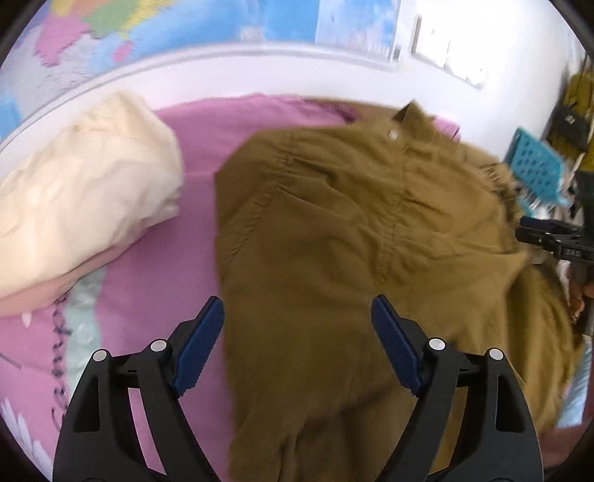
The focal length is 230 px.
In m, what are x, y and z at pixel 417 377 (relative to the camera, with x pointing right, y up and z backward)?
(0.040, -0.044, -0.059)

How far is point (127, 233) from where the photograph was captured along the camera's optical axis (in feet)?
0.503

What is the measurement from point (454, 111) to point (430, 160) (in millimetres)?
362

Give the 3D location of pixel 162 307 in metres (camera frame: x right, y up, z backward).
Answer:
(-0.113, -0.054, -0.164)

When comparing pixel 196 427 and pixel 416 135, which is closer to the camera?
pixel 196 427

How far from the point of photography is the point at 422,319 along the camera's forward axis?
0.137 meters

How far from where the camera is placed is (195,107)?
26.5 cm

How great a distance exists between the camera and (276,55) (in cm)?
24.1

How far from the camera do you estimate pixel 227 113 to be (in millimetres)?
283

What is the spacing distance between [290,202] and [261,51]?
9.75 inches

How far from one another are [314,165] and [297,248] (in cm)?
7.1

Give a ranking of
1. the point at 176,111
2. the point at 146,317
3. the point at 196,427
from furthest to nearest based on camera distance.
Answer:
the point at 176,111 → the point at 146,317 → the point at 196,427

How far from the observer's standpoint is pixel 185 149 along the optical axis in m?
0.299

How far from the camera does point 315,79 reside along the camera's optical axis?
0.285 meters

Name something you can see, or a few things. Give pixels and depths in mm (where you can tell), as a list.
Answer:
- pink bed sheet (193,156): 309 mm
- large mustard-brown shirt (353,230): 164 mm
- cream folded garment (85,193)

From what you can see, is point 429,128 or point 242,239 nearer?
point 242,239

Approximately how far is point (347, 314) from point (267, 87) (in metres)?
0.323

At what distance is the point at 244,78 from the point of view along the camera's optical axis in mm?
260
